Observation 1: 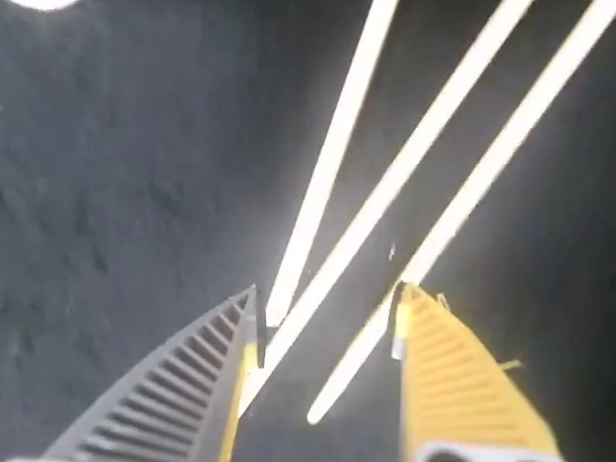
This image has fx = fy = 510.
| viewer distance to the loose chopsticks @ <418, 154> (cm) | 13.9 |
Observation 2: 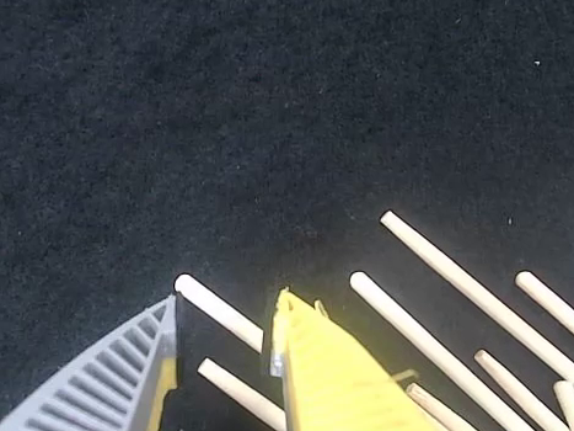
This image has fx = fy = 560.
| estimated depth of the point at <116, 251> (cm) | 15.9 |
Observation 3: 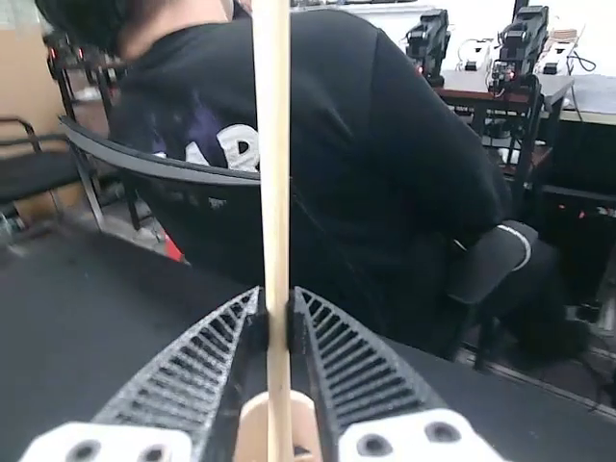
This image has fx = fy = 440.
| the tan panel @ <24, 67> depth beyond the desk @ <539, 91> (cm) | 96.8 |
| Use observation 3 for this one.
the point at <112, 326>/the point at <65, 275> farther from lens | point at <65, 275> |
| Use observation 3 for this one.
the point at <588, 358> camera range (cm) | 115.3 |
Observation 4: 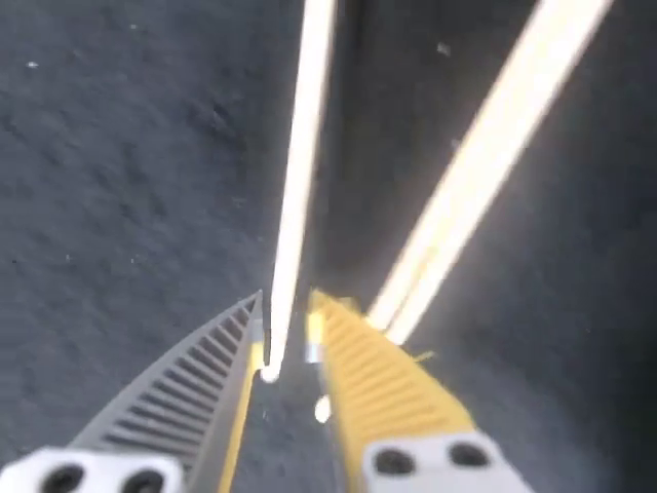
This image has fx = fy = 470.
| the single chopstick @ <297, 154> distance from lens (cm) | 13.5 |
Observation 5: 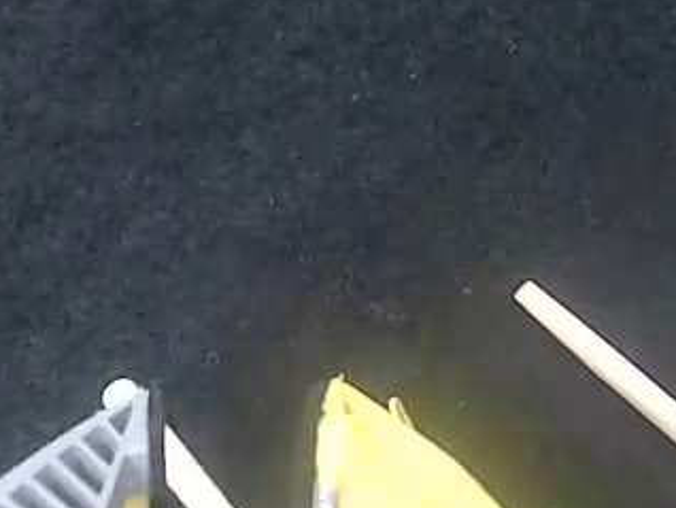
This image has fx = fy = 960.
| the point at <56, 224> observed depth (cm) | 16.5 |
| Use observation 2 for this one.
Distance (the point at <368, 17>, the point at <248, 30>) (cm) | 4.2 |
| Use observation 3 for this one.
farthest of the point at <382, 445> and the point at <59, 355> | point at <59, 355> |
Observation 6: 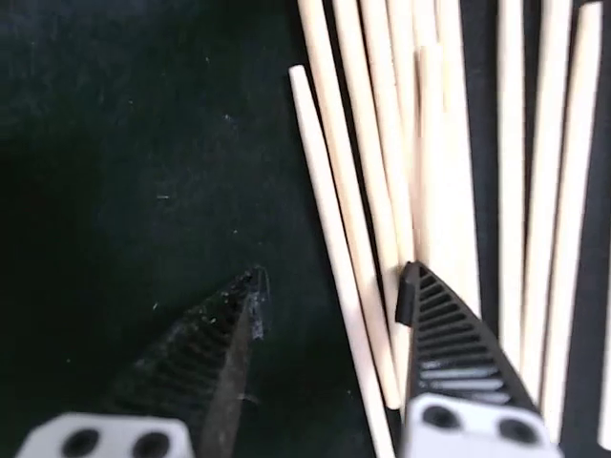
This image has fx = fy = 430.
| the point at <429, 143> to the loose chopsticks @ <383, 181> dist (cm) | 1.6 |
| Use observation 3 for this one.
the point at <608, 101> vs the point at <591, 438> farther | point at <608, 101> |
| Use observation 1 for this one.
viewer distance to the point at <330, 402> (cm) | 16.5 |
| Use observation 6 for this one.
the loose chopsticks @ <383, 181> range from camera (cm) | 12.4 |
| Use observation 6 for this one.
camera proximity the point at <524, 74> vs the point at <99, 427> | point at <99, 427> |
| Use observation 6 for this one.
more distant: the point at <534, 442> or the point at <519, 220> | point at <519, 220> |
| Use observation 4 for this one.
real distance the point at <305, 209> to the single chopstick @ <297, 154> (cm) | 1.6 |
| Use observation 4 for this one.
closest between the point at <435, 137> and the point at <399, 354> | point at <399, 354> |
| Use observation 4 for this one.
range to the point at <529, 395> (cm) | 14.4 |
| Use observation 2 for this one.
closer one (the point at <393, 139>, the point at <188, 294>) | point at <188, 294> |
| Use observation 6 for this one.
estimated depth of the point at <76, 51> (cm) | 10.9 |
